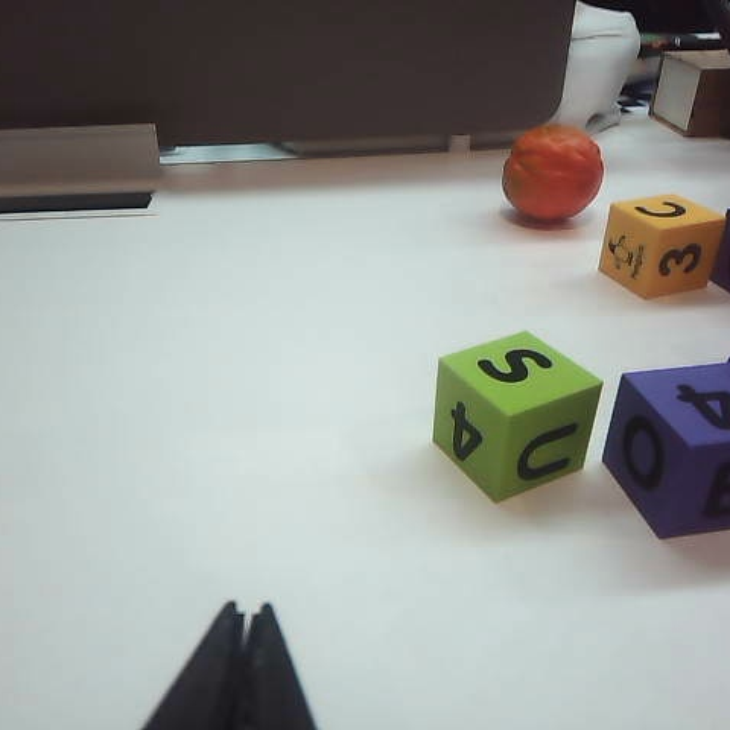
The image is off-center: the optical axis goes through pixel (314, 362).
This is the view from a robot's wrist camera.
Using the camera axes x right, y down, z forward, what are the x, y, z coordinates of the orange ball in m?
(0.184, -0.150, 0.532)
